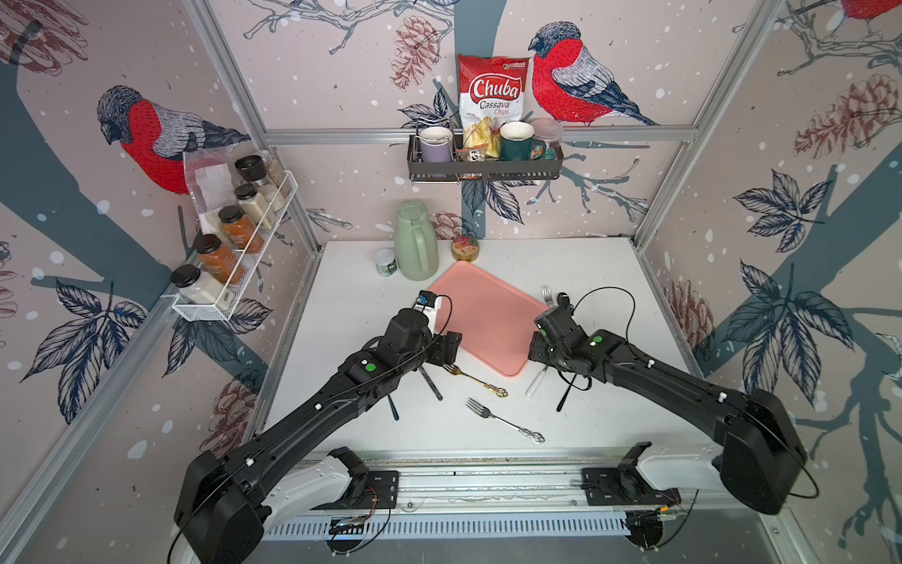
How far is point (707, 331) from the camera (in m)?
0.95
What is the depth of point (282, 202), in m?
0.88
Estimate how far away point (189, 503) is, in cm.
40.6
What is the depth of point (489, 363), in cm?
92.7
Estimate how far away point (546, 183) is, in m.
1.14
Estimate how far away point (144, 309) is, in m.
0.61
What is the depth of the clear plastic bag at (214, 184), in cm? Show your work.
Edges: (209, 148), (218, 219)
Actual size ≈ 14.7 cm
Size in the image = √((218 − 209)² + (219 − 148)²) = 72 px
Focal length ≈ 340 px
Depth = focal length × actual size ÷ size in the image = 340 × 14.7 ÷ 72 = 69.4 cm
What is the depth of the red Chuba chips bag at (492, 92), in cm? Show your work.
Edges: (458, 92), (525, 92)
Actual size ≈ 17.1 cm
Size in the image = 525 − 458 = 67 px
Depth = focal length × actual size ÷ size in the image = 340 × 17.1 ÷ 67 = 86.8 cm
